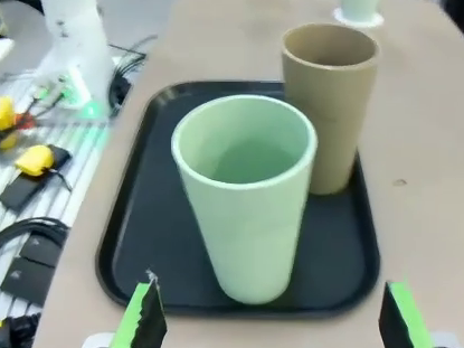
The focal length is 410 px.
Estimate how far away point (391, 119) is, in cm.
51.7
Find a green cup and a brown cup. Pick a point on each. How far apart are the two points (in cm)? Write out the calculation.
Green cup: at (242, 194), depth ≈ 21.8 cm
Brown cup: at (332, 99), depth ≈ 32.4 cm
Difference in the image plane ≈ 9.9 cm
Depth difference = 32.4 − 21.8 = 10.6 cm
Distance = √(difference in the image plane² + depth difference²) = √(9.9² + 10.6²) = 14.5 cm
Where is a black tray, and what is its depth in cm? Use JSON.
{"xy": [132, 233], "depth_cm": 39.3}
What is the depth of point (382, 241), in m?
0.384
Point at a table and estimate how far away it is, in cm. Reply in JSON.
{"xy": [462, 198], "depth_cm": 42.0}
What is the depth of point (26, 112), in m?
0.698
